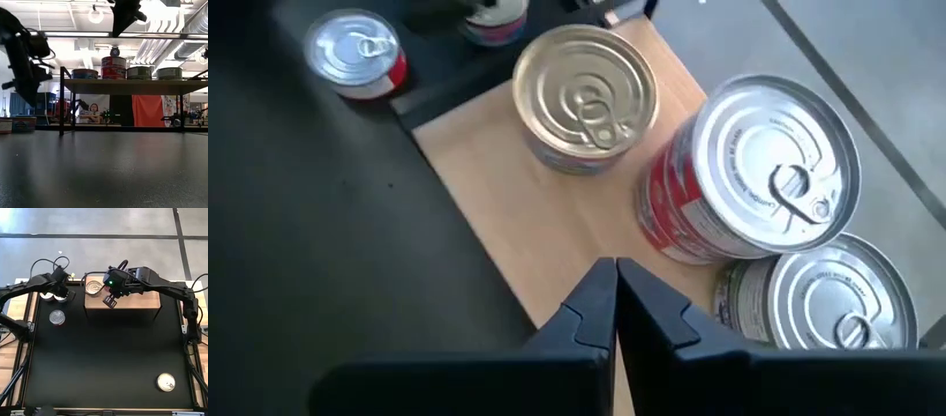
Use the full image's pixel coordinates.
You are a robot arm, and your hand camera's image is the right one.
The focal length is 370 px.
A gripper closing on the gold-lidded tin @ (585, 94) needs an opening of about 8.1 centimeters.
